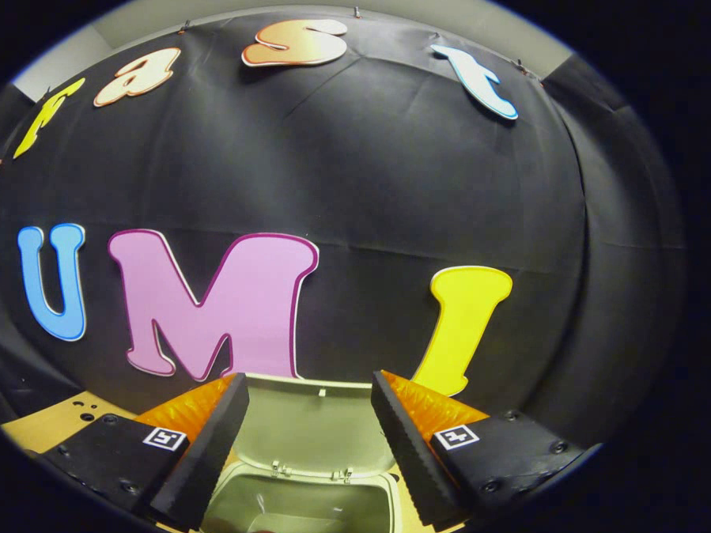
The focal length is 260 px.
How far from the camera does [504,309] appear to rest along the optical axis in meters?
0.39

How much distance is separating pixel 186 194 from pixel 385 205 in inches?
11.01

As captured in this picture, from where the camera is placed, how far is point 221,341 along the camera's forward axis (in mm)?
324

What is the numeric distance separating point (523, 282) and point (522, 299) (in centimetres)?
3.5

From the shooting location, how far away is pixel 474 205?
0.35 meters

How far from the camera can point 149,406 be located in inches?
13.65

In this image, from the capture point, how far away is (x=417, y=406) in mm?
101

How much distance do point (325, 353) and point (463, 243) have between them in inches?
10.78

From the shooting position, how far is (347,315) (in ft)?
1.14

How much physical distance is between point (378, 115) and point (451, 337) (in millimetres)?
399

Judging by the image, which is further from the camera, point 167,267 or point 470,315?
point 470,315

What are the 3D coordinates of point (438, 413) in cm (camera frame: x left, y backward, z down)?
(-4.1, -9.1, 7.3)

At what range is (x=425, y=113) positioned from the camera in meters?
0.32

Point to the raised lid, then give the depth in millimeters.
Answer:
(309, 417), 182 millimeters

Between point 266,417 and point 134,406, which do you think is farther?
point 134,406

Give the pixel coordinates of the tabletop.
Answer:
(47, 429)

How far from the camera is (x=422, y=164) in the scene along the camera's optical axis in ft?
1.09

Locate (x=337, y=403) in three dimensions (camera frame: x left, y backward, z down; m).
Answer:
(0.010, -0.181, 0.128)

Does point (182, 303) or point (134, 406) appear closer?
point (182, 303)
